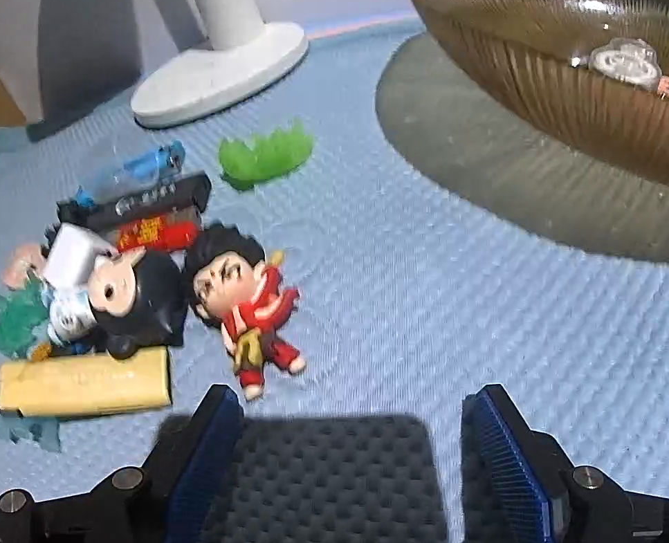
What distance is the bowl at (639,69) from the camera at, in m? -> The bowl at (639,69) sits about 0.187 meters away.
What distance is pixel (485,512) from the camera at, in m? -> Pixel (485,512) sits about 0.101 meters away.
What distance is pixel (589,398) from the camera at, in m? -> Pixel (589,398) sits about 0.112 meters away.
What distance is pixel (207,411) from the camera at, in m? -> Pixel (207,411) sits about 0.099 meters away.
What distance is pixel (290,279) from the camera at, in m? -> Pixel (290,279) sits about 0.172 meters away.
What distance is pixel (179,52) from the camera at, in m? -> Pixel (179,52) sits about 0.411 meters away.
